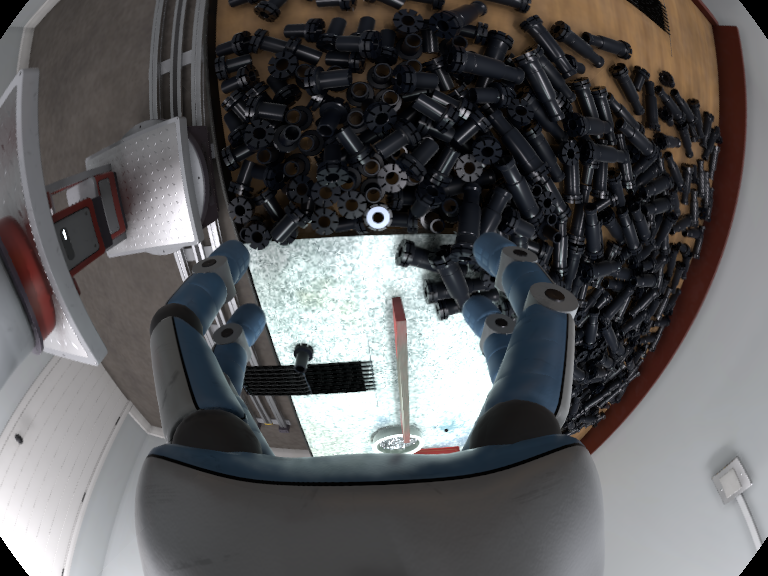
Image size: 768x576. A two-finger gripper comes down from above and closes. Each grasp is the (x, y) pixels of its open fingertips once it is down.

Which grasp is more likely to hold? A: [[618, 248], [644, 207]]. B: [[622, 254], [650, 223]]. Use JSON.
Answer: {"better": "B", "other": "blocked"}

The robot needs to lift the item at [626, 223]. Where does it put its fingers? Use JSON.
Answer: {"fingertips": [[617, 248], [652, 219]]}

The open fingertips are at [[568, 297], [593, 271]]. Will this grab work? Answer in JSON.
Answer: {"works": false, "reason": "finger_hits_object"}

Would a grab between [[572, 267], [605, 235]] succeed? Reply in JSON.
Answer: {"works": true}

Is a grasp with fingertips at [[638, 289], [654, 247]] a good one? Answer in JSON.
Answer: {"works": true}

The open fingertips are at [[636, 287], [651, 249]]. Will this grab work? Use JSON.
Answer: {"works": true}

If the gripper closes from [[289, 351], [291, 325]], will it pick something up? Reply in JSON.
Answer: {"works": false, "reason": "slips"}

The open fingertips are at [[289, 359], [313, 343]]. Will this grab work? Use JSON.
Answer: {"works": true}

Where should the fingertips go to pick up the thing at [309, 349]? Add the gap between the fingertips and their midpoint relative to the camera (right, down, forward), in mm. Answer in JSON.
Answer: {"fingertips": [[281, 351], [325, 352]], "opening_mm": 54, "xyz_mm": [-94, 75, 305]}

